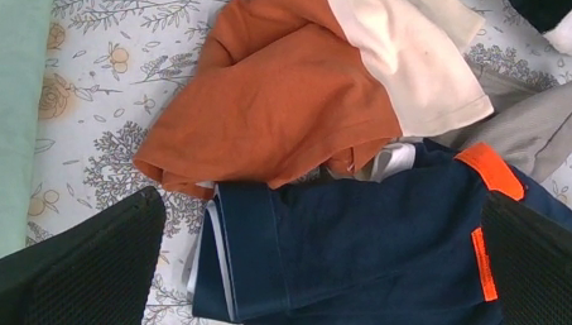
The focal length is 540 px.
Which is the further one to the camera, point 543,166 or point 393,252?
point 543,166

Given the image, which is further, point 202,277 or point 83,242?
point 202,277

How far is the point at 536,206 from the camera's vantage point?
358 millimetres

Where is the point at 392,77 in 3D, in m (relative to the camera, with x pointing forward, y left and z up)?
(0.371, -0.074, 0.059)

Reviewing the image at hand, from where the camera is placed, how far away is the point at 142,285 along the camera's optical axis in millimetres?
138

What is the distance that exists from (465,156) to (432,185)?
2.7 centimetres

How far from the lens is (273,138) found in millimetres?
340

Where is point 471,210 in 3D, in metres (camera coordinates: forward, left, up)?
(0.314, -0.110, -0.028)

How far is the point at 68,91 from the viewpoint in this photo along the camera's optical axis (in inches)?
13.87

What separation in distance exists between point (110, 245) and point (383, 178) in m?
0.242

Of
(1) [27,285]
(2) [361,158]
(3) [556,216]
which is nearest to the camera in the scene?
(1) [27,285]

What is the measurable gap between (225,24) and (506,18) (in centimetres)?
22.2

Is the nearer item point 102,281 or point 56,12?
point 102,281

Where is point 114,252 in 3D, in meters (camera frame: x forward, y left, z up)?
(0.120, 0.036, -0.019)

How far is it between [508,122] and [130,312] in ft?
1.019

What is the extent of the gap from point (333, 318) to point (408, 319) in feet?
0.153

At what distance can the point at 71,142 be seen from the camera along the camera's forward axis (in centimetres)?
35.0

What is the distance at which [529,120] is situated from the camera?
0.368 metres

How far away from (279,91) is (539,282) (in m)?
0.247

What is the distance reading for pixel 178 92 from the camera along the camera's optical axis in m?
0.346

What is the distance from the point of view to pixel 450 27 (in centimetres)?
39.3

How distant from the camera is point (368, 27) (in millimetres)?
365

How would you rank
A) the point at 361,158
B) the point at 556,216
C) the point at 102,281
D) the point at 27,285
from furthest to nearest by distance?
the point at 556,216 > the point at 361,158 > the point at 102,281 > the point at 27,285
